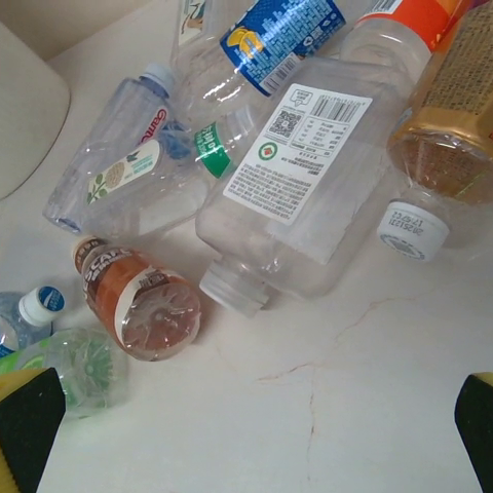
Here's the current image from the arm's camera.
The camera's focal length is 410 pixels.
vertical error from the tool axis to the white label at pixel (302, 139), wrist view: Up: 0.022 meters.
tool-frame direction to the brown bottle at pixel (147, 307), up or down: Down.
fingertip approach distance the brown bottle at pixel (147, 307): 0.128 meters.
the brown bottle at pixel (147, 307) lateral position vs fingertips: Left: 0.066 meters.
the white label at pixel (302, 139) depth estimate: 0.236 meters.
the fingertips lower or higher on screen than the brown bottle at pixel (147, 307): Lower.
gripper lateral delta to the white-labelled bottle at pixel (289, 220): Right: 0.016 meters.
